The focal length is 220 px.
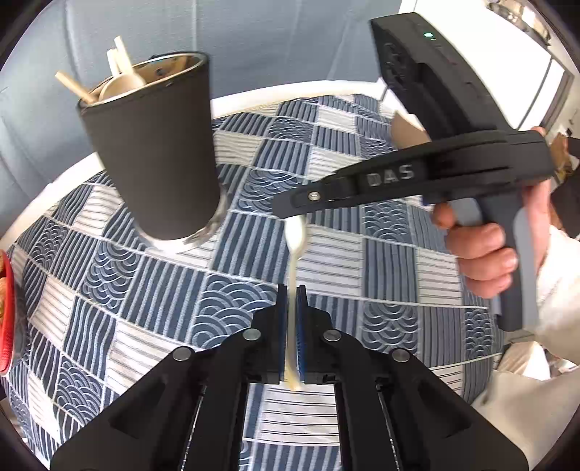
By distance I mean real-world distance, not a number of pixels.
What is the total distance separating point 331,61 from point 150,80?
1.587 ft

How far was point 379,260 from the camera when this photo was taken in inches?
9.20

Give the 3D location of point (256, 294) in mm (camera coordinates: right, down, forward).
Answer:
(-30, 53, 197)

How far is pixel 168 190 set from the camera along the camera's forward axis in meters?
0.151

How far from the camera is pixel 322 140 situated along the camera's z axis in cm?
33.5

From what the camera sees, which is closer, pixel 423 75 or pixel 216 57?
pixel 423 75

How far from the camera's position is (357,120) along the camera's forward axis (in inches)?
15.47

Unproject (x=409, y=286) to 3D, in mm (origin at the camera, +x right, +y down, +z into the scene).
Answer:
(135, 57, 221)

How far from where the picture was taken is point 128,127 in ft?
0.310

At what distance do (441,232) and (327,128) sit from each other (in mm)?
256

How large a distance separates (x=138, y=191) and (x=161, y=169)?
0.096ft

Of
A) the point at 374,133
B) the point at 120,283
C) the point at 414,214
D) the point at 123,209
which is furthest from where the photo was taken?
the point at 374,133

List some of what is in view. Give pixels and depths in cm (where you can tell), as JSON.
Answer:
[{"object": "cream spoon", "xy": [295, 236]}, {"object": "blue-and-white patterned tablecloth", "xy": [363, 290], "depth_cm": 21.3}, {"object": "black utensil cup", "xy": [152, 152], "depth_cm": 11.8}]

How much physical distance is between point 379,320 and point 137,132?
0.824 feet

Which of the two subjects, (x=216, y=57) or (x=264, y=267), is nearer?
(x=264, y=267)

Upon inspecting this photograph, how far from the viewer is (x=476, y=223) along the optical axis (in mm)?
87

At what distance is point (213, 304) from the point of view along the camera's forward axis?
187mm

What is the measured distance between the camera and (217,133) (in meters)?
0.313
